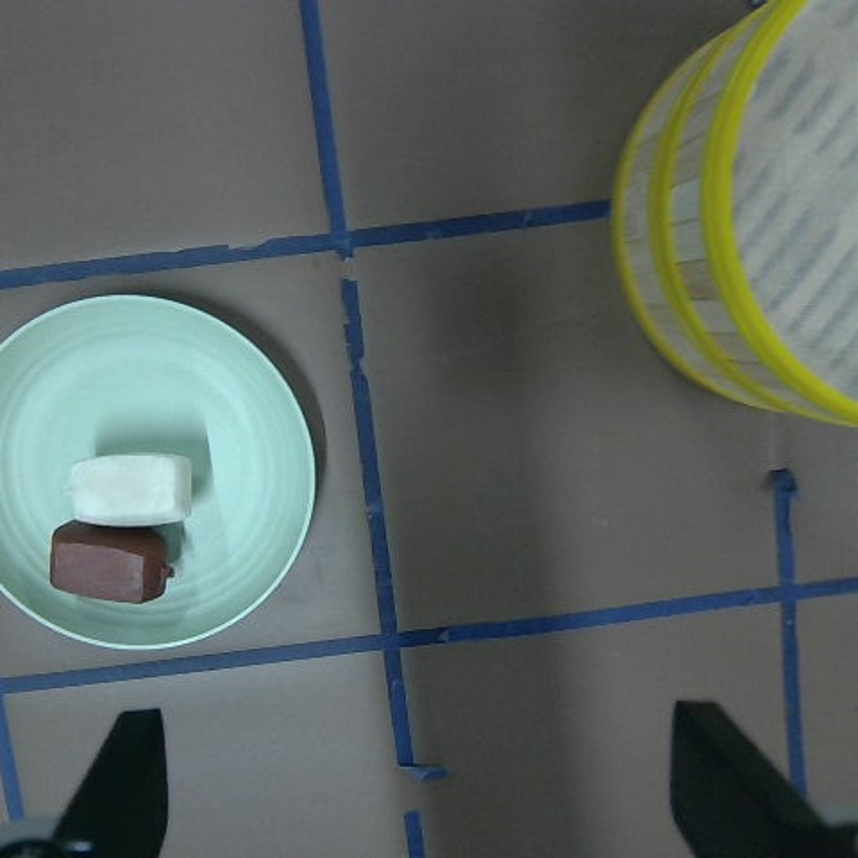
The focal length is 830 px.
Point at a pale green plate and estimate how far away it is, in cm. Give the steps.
Pixel: (118, 374)
Endpoints: (132, 297), (132, 647)
Apparent size = 647 - 297 = 350 px
True size ≈ 19.8 cm
Depth = focal length · true size / apparent size = 830 · 19.8 / 350 = 47.0 cm
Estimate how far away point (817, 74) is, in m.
0.367
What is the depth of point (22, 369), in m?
0.460
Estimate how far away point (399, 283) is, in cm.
47.1
